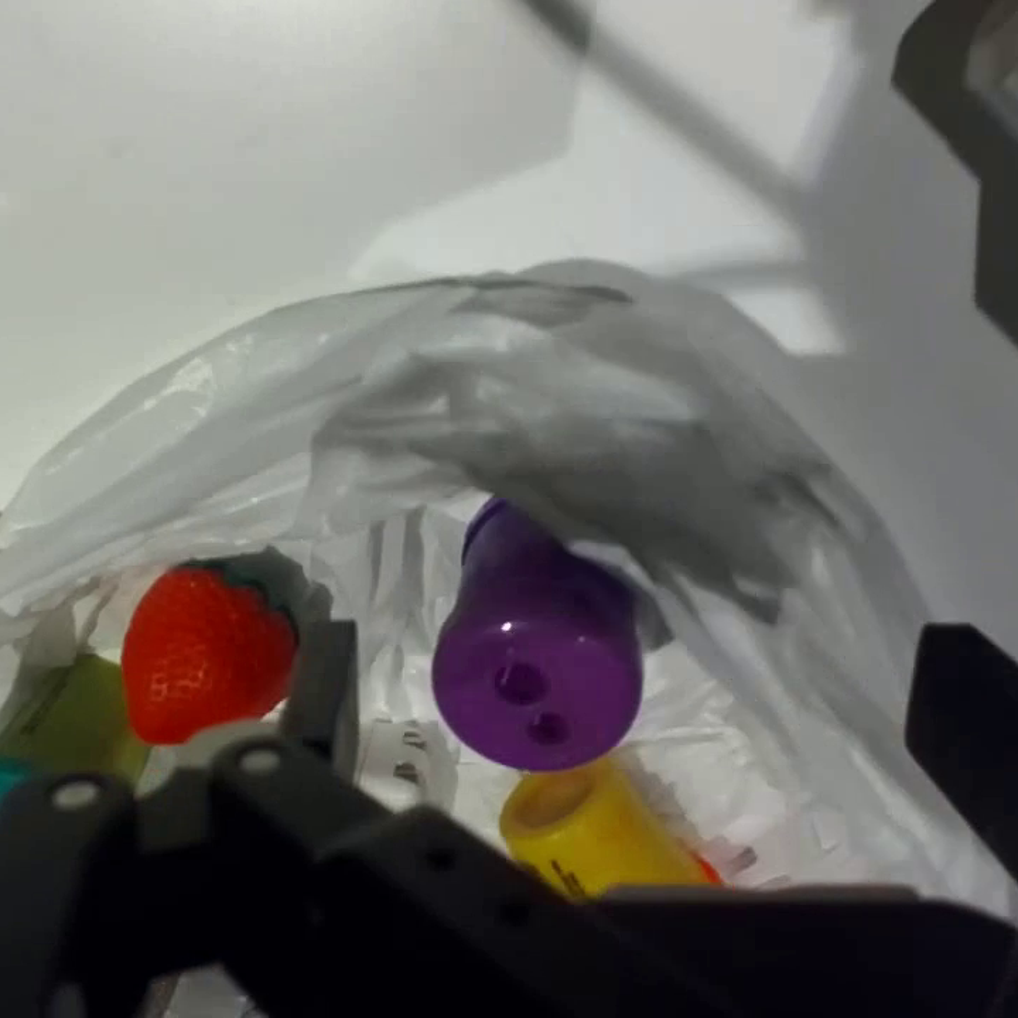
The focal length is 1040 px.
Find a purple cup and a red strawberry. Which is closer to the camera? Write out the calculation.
Purple cup: at (535, 655), depth ≈ 21.5 cm
Red strawberry: at (208, 641), depth ≈ 25.6 cm
Depths: 21.5 < 25.6
Closer: purple cup
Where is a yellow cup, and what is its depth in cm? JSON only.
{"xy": [586, 836], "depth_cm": 27.1}
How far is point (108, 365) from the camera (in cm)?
26.1
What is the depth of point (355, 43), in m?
0.21
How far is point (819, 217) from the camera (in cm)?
21.7
